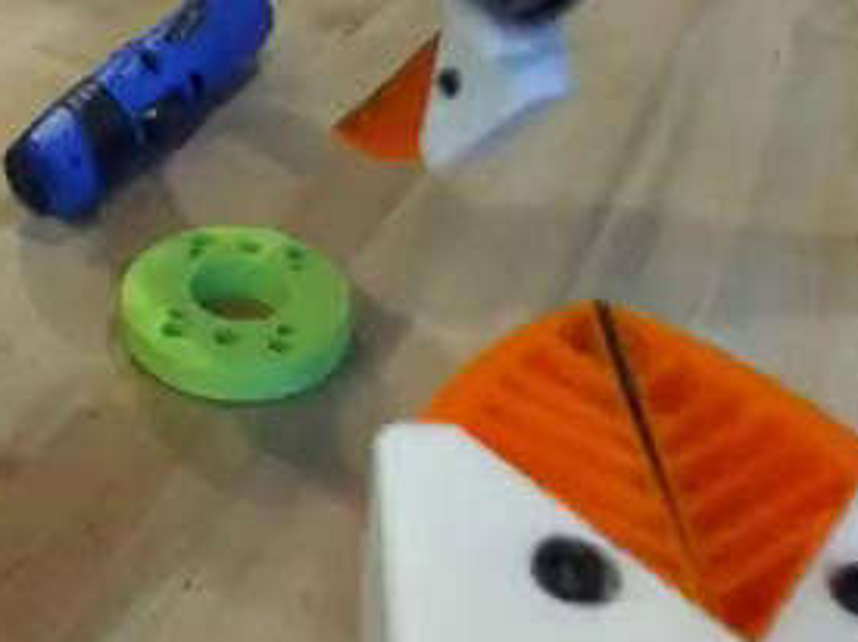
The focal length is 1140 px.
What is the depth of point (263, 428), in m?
0.405
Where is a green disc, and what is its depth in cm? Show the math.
Pixel: (238, 297)
Edge pixels: (120, 314), (351, 314)
Size in the image = 351 - 120 = 231 px
Real size ≈ 8.6 cm
Distance = focal length · real size / size in the image = 1140 · 8.6 / 231 = 42.4 cm
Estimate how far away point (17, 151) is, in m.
0.476
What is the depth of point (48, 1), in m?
0.669
